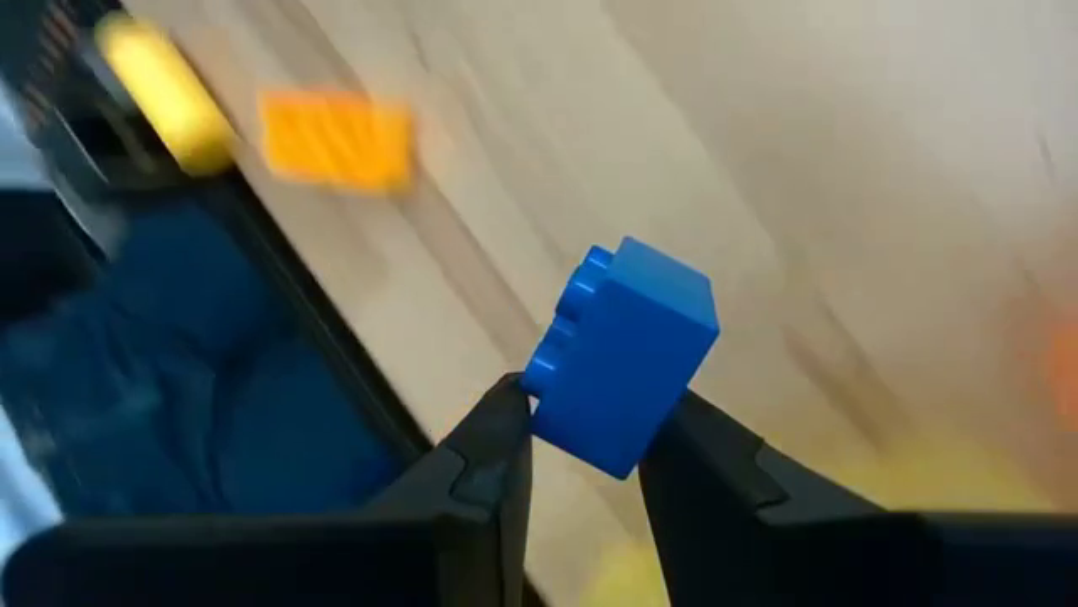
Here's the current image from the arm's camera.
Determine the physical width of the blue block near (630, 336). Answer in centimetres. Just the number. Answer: 2.3
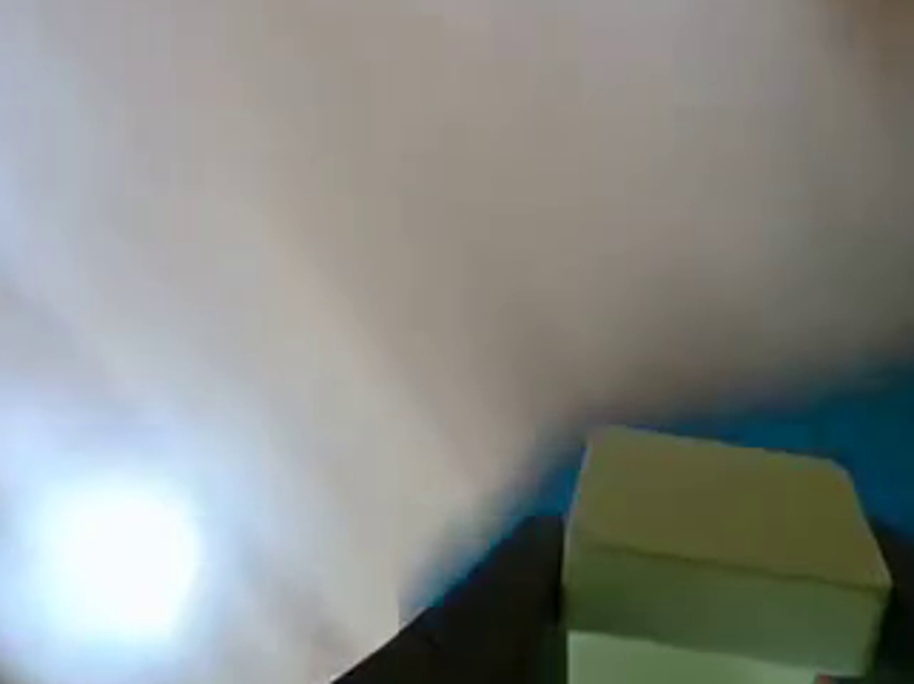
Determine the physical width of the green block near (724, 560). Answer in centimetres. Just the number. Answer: 2.9
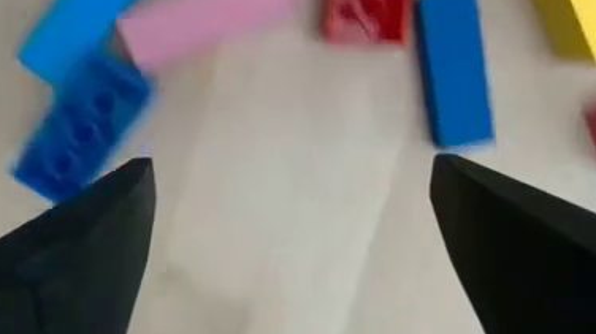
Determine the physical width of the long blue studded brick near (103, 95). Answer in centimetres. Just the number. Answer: 3.1
